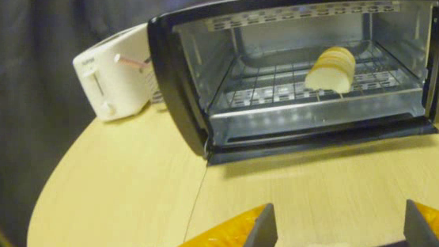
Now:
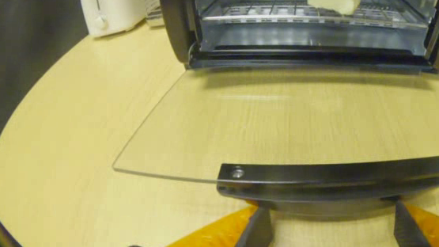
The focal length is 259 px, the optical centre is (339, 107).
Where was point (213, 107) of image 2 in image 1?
[238, 196]
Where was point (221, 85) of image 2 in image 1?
[241, 173]
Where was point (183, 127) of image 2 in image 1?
[216, 215]
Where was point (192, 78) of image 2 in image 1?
[212, 169]
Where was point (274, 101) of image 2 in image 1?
[293, 183]
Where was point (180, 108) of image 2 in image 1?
[209, 197]
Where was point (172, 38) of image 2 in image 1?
[183, 133]
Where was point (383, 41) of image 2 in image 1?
[382, 106]
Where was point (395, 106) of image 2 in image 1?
[404, 170]
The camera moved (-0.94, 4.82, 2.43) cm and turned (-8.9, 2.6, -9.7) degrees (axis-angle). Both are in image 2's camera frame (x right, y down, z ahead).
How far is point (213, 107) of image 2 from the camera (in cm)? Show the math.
Match in image 1: (238, 196)
Lens distortion: too large to triangulate
Estimated depth ≈ 23.7 cm
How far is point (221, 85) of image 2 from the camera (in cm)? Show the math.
Match in image 1: (241, 173)
Lens distortion: too large to triangulate
Estimated depth ≈ 26.2 cm
